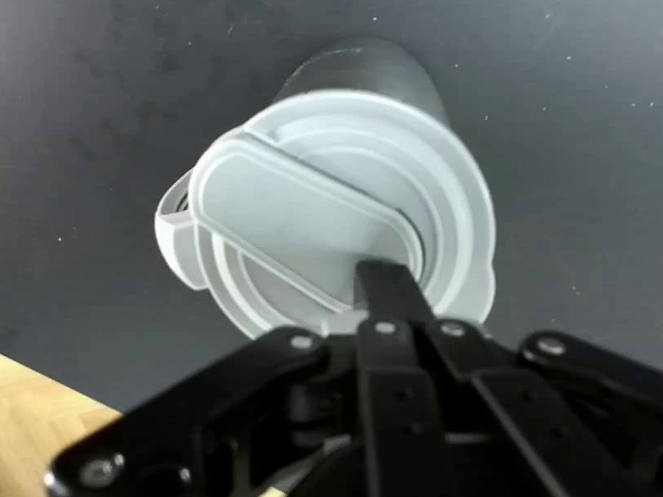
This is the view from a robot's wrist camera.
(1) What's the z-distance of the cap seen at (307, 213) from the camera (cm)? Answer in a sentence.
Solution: From the viewpoint of this photo, the cap seen at (307, 213) is 17 cm away.
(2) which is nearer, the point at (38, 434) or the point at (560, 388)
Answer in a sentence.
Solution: Of the point at (38, 434) and the point at (560, 388), the one in front from the camera's view is the point at (560, 388).
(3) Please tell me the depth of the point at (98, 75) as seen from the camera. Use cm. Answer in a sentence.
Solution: Along the camera's viewing axis, the point at (98, 75) is 40 cm out.
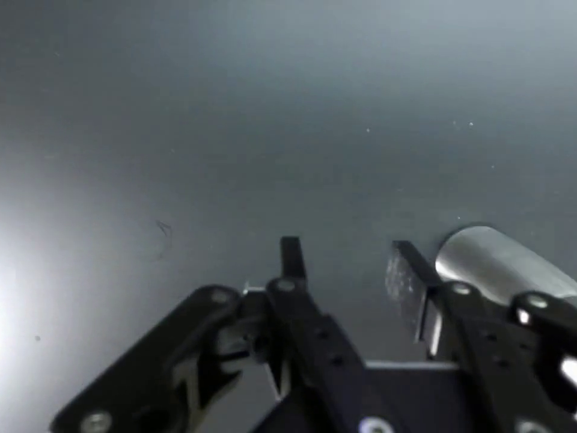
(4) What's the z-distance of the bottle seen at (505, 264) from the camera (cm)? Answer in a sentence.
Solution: From the viewpoint of this photo, the bottle seen at (505, 264) is 45 cm away.
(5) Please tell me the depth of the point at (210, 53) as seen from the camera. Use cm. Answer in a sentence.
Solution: Along the camera's viewing axis, the point at (210, 53) is 51 cm out.
